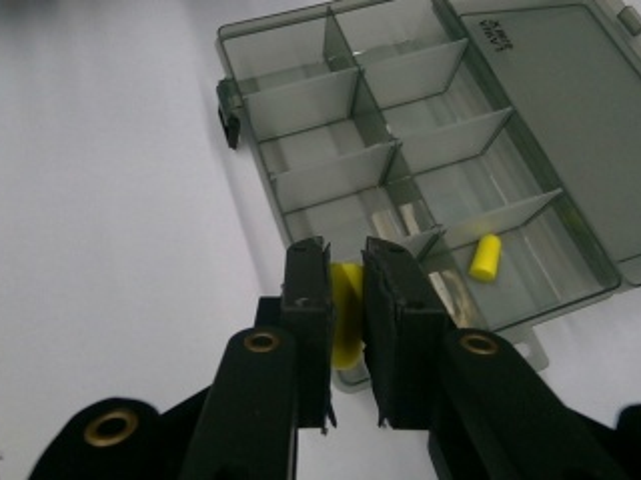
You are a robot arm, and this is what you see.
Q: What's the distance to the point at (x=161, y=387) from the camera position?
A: about 8.0 inches
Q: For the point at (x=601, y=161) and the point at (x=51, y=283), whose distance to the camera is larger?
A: the point at (x=601, y=161)
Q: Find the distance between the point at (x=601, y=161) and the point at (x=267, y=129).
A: about 7.5 inches
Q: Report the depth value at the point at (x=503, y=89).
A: about 9.1 inches
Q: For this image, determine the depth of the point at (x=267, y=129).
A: about 9.6 inches
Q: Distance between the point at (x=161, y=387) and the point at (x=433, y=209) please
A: about 6.6 inches
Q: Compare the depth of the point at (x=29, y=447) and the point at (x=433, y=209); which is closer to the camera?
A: the point at (x=29, y=447)
